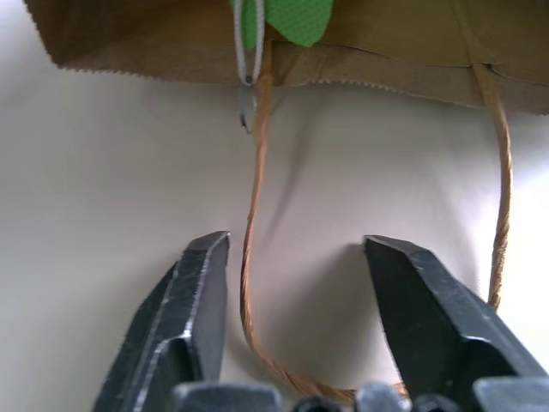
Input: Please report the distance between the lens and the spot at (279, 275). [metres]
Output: 0.103 metres
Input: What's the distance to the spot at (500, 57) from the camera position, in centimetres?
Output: 11.5 centimetres
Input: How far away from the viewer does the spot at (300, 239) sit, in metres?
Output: 0.108 metres
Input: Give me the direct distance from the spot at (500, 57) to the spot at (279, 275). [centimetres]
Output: 10.6 centimetres
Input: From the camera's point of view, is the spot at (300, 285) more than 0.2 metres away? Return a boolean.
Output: false
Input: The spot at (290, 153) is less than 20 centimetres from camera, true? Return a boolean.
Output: true
